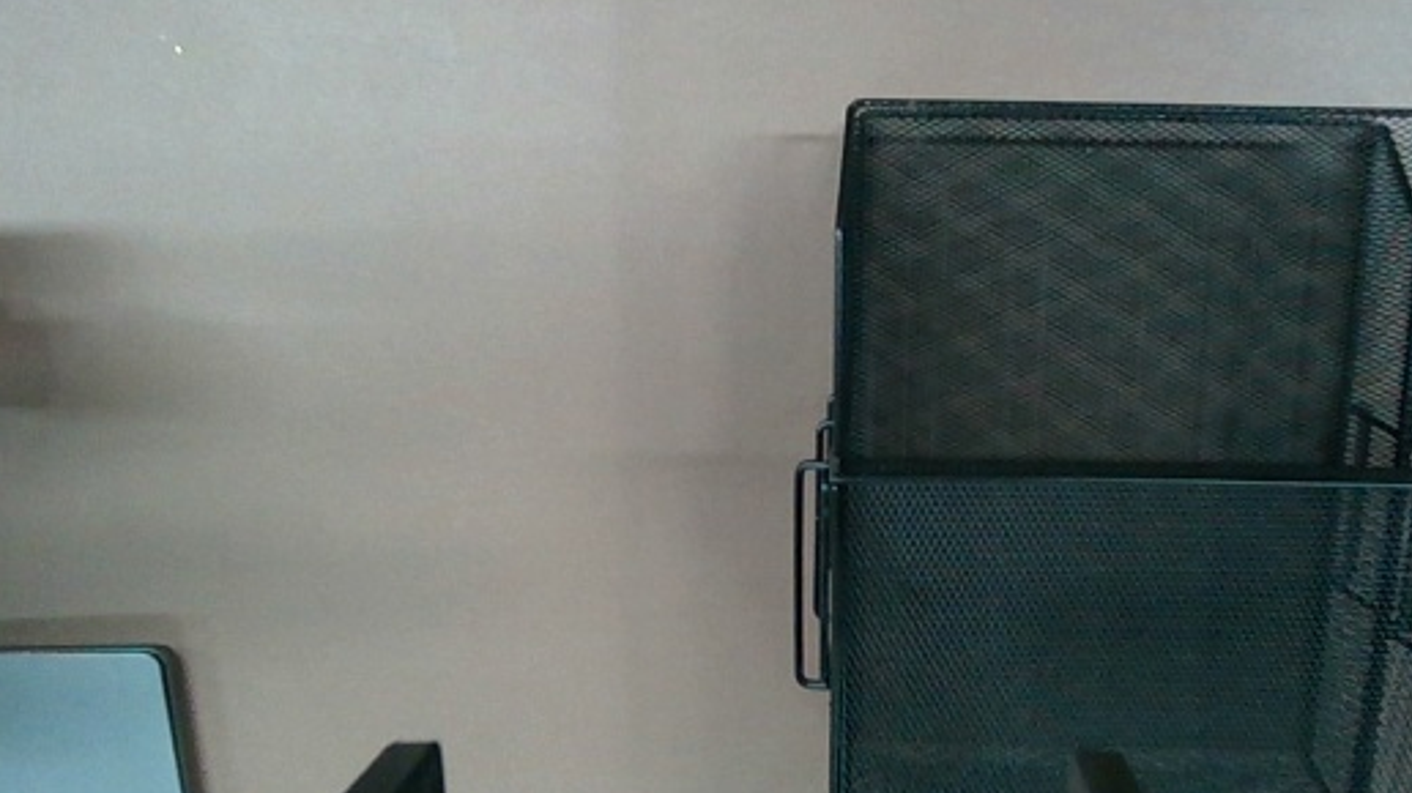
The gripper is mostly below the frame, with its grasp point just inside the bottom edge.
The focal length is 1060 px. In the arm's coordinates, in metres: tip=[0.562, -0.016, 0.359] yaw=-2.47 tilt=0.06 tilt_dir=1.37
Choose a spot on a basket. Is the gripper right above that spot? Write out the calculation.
Basket: at (1202, 529)
Where the gripper would land: (827, 460)
Gap right in the image ≈ 0.180 m
Gap up in the image ≈ -0.066 m
Image right, in the arm's axes = (cos(yaw), sin(yaw)) = (cos(-2.47), sin(-2.47)) = (-0.783, -0.622)
Image up, in the arm's axes = (-sin(yaw), cos(yaw)) = (0.622, -0.783)
Move = gap right × image right + gap up × image up = 0.180 × (-0.783, -0.622) + (-0.066) × (0.622, -0.783) = (-0.182, -0.060) m
New position = tip + move = (0.562, -0.016) + (-0.182, -0.060) = (0.380, -0.076) m
Length of the move = √((-0.182)² + (-0.060)²) = 0.192 m
Lined up (within 0.02 m)? 0.192 ≥ 0.02, so no
